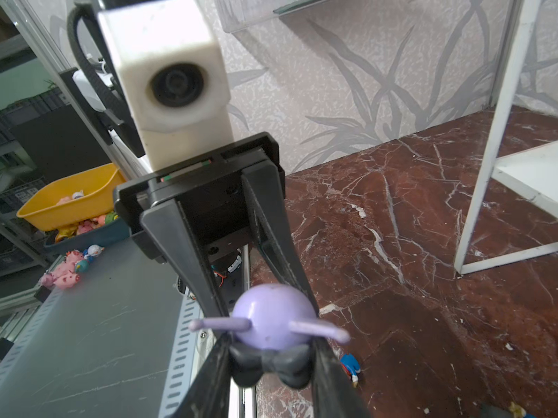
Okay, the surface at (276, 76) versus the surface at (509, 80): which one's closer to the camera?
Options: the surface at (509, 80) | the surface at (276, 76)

the surface at (509, 80)

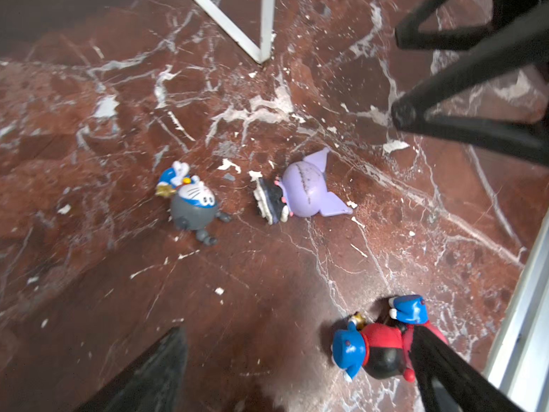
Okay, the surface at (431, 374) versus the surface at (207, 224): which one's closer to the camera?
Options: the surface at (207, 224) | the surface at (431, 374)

the surface at (431, 374)

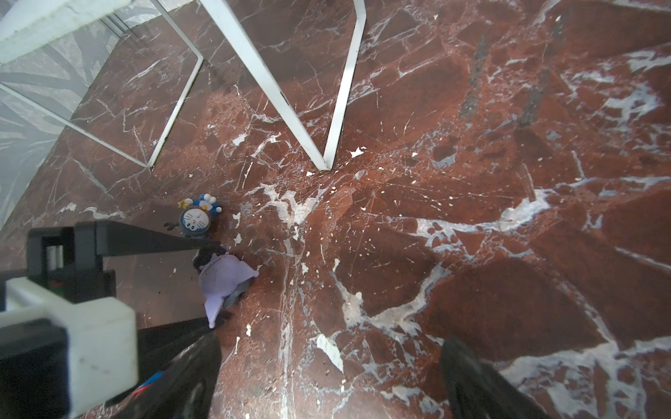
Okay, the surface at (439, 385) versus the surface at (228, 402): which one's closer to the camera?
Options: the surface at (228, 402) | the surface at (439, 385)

the surface at (439, 385)

